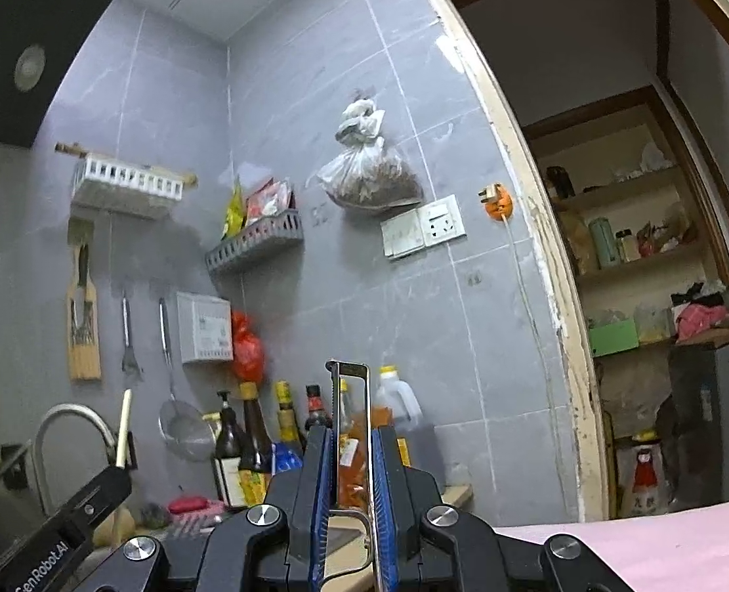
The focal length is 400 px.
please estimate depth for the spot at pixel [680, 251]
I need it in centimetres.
about 145.9 cm
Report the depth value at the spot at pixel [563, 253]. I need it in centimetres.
about 67.2 cm
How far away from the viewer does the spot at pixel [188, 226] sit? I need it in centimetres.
about 97.1 cm
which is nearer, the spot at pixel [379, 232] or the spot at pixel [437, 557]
the spot at pixel [437, 557]
